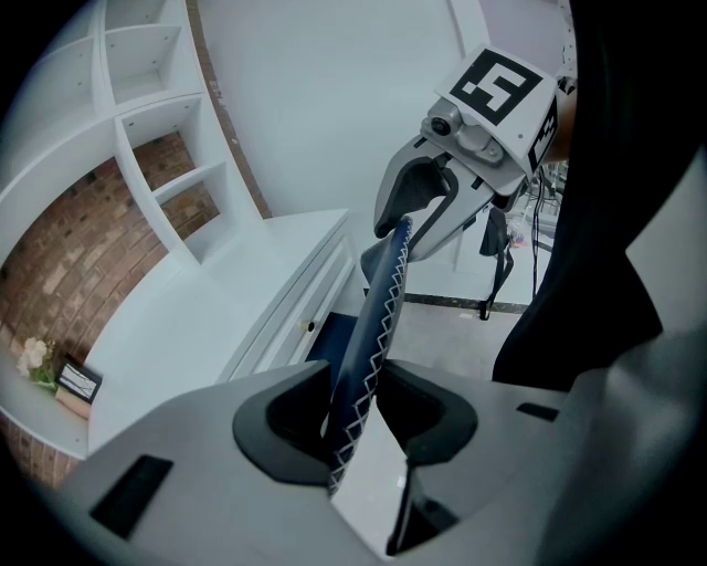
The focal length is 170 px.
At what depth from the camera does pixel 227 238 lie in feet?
1.709

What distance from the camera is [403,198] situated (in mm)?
162

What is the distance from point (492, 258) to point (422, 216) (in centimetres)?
40.4

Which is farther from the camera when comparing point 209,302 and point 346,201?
point 346,201

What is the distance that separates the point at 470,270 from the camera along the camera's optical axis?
74.3 centimetres

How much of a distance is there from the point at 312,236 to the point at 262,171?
760 millimetres

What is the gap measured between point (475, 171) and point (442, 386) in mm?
148

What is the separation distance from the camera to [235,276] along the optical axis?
0.308 meters

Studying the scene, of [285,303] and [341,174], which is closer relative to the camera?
[285,303]

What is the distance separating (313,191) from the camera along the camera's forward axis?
2.530 feet

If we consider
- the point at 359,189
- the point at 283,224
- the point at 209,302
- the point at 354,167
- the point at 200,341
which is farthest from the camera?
the point at 359,189

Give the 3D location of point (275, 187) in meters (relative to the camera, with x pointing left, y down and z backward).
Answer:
(0.420, -0.522, -0.814)

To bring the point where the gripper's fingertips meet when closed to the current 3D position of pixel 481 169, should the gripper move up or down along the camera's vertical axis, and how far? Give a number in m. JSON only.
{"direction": "up", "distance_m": 0.140}

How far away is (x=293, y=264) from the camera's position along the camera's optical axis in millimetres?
290

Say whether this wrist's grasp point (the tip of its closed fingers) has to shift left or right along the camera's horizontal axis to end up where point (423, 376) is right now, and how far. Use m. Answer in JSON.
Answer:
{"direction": "right", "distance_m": 0.030}

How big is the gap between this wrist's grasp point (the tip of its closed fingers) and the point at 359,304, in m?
0.608

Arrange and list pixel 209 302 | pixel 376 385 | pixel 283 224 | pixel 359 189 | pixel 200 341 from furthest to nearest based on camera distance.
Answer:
1. pixel 359 189
2. pixel 283 224
3. pixel 209 302
4. pixel 200 341
5. pixel 376 385

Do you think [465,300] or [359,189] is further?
[465,300]

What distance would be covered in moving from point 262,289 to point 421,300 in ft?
3.156

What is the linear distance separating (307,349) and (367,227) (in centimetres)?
66.5

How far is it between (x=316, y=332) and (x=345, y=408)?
0.916 feet

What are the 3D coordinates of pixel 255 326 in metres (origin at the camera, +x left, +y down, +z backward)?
(0.134, 0.065, -0.212)

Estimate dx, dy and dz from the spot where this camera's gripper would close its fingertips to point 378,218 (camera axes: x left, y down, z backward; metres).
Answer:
(-0.021, -0.119, -0.057)

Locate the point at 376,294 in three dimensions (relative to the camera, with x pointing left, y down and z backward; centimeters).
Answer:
(-1.9, 1.1, -12.3)

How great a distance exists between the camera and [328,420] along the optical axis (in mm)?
84

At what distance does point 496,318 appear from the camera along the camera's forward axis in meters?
0.807

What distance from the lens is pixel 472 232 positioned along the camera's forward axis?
61.9 centimetres
